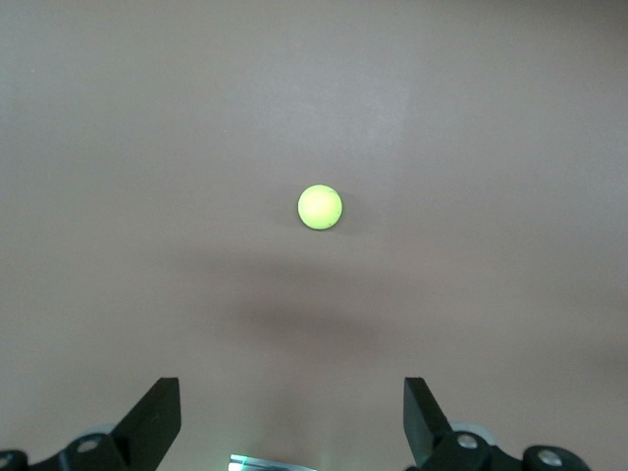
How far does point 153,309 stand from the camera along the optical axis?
0.637 metres

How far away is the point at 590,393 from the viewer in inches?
25.30

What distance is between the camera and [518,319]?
62.4 centimetres

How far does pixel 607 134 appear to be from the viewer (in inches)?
22.46

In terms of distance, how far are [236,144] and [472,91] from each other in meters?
0.365

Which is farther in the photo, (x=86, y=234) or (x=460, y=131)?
(x=86, y=234)

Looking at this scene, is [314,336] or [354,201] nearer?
[354,201]

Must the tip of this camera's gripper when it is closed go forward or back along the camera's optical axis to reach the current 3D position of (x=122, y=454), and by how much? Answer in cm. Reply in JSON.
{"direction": "back", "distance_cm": 5.6}

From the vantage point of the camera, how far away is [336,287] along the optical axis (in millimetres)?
623

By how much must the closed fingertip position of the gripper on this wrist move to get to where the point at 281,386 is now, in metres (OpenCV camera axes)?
(-0.052, 0.191, 0.491)

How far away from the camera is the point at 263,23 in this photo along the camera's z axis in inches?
21.89

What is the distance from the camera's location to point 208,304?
634mm

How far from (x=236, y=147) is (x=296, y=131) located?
3.77 inches

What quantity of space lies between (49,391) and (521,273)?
0.835 meters

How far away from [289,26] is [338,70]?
94 mm

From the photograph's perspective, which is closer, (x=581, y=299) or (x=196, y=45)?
(x=196, y=45)

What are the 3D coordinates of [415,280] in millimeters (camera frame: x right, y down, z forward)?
(160, 66, 617)

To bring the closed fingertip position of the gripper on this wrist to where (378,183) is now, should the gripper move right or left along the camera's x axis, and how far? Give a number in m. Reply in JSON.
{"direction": "right", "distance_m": 0.106}

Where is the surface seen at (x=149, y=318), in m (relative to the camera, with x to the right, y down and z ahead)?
(-0.283, 0.133, 0.640)

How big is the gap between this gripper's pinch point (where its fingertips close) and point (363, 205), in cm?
45.8

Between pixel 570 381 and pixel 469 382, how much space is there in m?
0.171

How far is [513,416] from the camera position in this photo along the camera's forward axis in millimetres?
653

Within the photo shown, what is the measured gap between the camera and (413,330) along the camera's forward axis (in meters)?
0.632

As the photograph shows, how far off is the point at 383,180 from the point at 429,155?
7.9 centimetres

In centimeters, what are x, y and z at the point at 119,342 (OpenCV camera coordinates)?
(-34.0, 17.8, 65.0)
